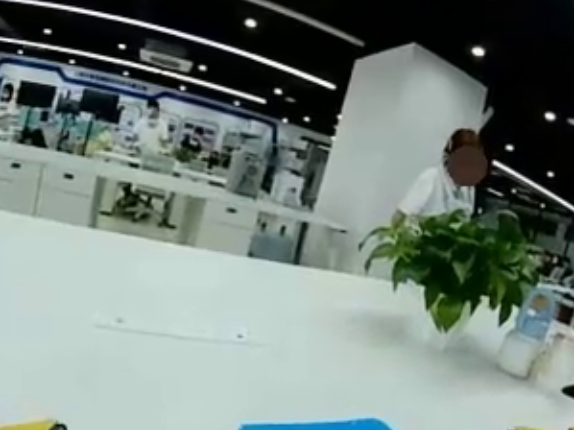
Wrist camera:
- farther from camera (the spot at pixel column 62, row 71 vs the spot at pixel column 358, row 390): The spot at pixel column 62, row 71
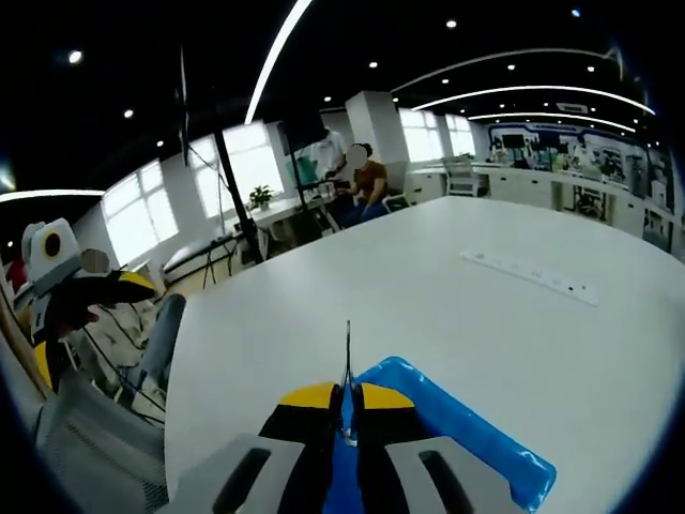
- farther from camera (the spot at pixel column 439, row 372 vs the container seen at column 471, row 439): The spot at pixel column 439, row 372
